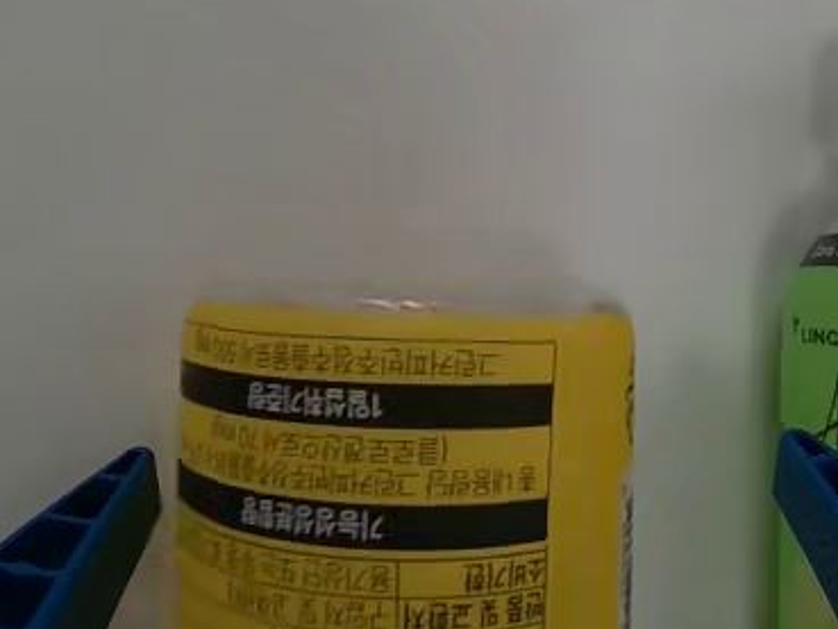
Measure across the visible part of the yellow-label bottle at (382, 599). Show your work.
Real size ≈ 5.7 cm
Edge pixels: (173, 596), (628, 604)
Size in pixels = √((628 − 173)² + (604 − 596)²) = 455 px
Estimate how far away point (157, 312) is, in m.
0.149
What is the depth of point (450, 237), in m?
0.169
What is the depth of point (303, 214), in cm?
15.8
